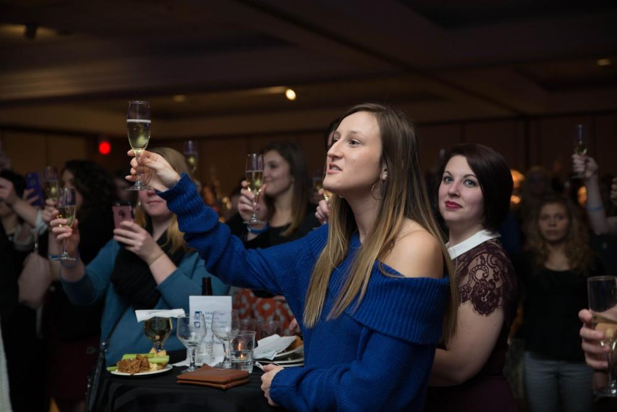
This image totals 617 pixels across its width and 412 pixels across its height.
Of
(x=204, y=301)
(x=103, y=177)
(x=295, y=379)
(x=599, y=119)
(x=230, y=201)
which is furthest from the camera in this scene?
(x=599, y=119)

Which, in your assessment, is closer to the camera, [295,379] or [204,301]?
[295,379]

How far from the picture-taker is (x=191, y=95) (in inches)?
430

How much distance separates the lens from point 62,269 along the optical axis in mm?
2912

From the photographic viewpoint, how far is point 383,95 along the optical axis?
11.2 metres

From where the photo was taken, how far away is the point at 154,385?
82.7 inches

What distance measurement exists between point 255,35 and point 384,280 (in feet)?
20.2

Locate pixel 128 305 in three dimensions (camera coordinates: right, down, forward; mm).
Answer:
(-793, 439, 2943)

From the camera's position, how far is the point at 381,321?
1.66m

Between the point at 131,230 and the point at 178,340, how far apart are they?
500 mm

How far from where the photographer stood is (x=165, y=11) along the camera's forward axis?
634 centimetres

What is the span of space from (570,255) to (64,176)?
3233 millimetres

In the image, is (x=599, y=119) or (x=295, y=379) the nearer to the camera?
(x=295, y=379)

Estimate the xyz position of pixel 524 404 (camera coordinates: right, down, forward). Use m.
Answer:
(1.65, 1.52, 5.11)

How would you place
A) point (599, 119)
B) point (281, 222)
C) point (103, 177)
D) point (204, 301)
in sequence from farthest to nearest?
point (599, 119) > point (103, 177) > point (281, 222) > point (204, 301)

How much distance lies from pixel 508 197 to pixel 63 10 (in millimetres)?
5414

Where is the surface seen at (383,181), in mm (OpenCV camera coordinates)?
(207, -69, 1841)

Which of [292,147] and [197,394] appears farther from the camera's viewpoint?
[292,147]

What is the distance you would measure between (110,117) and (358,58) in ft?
23.0

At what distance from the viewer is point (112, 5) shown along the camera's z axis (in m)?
6.24

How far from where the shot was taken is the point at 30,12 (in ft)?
21.2

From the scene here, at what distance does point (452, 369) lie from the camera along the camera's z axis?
208 centimetres

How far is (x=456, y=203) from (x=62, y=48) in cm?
717
